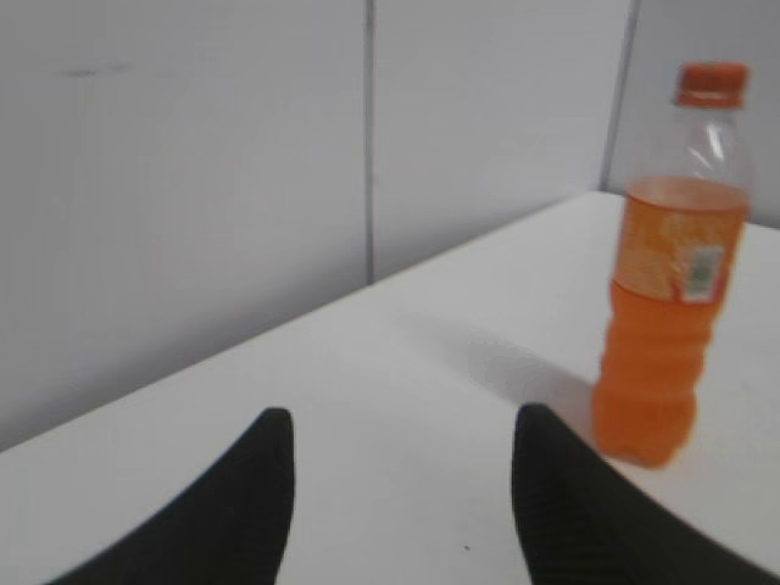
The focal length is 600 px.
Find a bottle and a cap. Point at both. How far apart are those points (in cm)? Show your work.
Bottle: pixel (689, 198), depth: about 31.5 cm
Cap: pixel (708, 84), depth: about 31.3 cm
Offset across the image: about 5.9 cm
Depth offset = 31.5 - 31.3 = 0.2 cm
Total distance = sqrt(offset across the image^2 + depth offset^2) = sqrt(5.9^2 + 0.2^2) = 5.9 cm
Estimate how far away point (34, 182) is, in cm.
39.1
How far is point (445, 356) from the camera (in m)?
0.498
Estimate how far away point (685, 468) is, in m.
0.384
